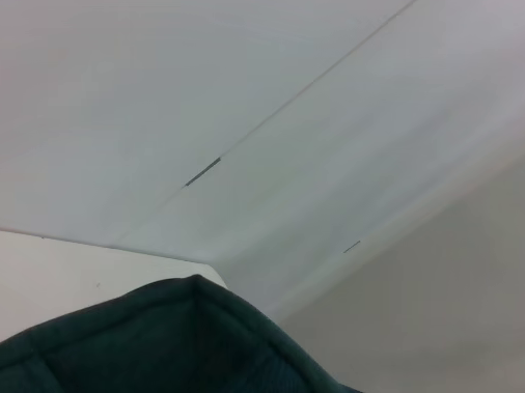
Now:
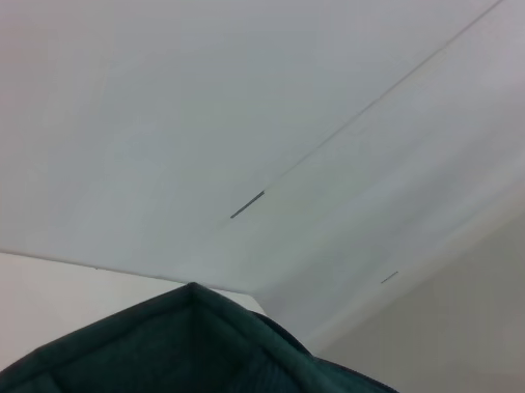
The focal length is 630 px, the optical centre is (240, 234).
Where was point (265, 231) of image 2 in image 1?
[221, 200]
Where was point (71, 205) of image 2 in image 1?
[10, 170]
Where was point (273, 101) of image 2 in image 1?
[225, 63]
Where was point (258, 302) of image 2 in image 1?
[219, 273]
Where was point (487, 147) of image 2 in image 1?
[446, 118]
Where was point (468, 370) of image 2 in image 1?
[425, 339]
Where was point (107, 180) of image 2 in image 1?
[48, 144]
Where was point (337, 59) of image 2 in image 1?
[293, 20]
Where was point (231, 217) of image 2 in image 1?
[186, 185]
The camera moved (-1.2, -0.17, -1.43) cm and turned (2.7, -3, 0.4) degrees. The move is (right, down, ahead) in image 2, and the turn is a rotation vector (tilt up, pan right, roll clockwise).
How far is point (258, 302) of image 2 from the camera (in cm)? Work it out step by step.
Same point in image 1: (219, 273)
Lens distortion: small
Corrected for the turn = (219, 273) rotated by (-2.7, 3, -0.4) degrees = (252, 303)
Shift in x = 252 − 258 = -6 px, too small to triangulate
Depth ≈ 93.6 cm
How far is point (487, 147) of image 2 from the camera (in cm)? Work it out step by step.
Same point in image 1: (446, 118)
Lens distortion: small
Corrected for the turn = (446, 118) rotated by (-2.7, 3, -0.4) degrees = (481, 145)
Shift in x = 481 − 487 = -6 px, too small to triangulate
Depth ≈ 89.8 cm
